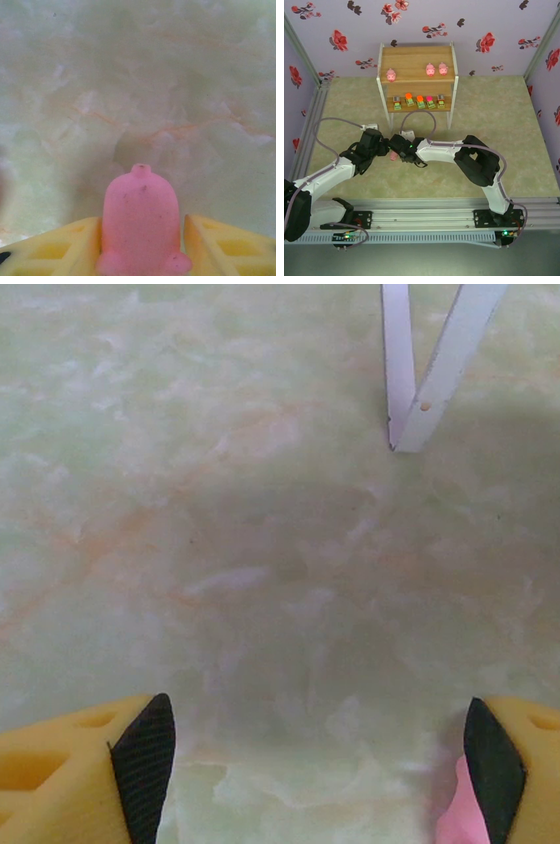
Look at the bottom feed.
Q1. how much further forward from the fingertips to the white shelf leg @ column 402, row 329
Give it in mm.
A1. 172 mm.

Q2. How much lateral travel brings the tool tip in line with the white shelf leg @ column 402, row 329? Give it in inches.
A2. 1.3 in to the right.

